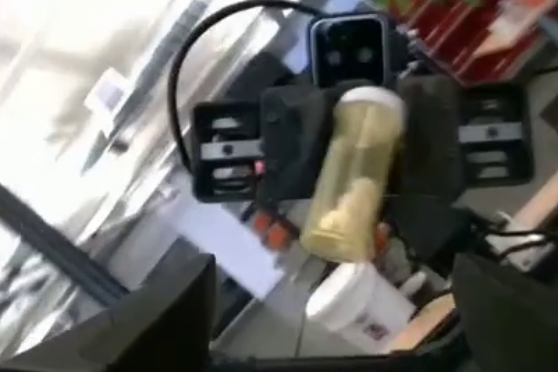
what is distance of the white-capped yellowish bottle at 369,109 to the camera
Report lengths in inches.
6.8 inches
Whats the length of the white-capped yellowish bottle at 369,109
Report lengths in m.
0.069 metres
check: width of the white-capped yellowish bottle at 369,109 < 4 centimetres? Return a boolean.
True
